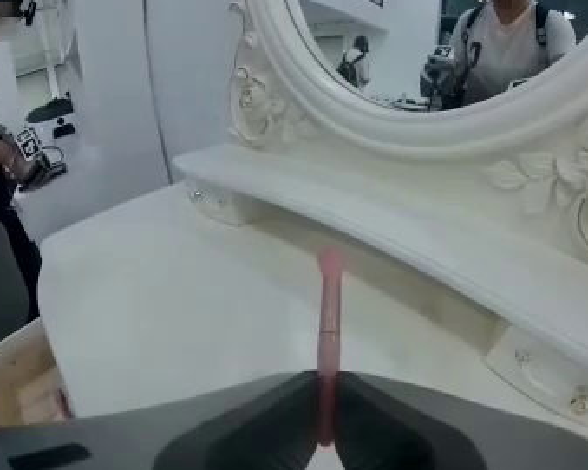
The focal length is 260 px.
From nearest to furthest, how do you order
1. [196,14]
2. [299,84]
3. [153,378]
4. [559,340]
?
[559,340], [153,378], [299,84], [196,14]

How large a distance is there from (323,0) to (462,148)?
4670 millimetres

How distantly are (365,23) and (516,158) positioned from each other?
5097 millimetres

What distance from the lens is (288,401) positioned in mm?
86

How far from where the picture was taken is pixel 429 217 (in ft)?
0.828

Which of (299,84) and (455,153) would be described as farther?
(299,84)

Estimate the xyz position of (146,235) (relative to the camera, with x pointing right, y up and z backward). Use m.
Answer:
(-0.253, 0.001, -0.428)

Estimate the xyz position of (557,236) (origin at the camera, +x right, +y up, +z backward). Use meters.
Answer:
(0.263, 0.001, -0.186)

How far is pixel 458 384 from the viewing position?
18.5 centimetres

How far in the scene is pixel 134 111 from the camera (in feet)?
2.910

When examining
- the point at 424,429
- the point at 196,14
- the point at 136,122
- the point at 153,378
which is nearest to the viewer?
the point at 424,429

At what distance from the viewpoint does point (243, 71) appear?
1.399 ft

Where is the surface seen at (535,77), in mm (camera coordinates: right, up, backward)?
(215, 151, -160)

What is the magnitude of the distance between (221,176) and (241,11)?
0.286m

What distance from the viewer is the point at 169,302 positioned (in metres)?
0.296

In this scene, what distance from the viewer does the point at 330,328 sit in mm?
125

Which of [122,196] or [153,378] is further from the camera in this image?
[122,196]

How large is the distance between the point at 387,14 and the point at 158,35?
4.511 meters

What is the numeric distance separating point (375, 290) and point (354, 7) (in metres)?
5.132

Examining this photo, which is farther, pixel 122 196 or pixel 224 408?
pixel 122 196

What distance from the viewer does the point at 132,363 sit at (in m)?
0.227

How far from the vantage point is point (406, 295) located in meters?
0.282

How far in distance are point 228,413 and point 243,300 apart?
22.9cm
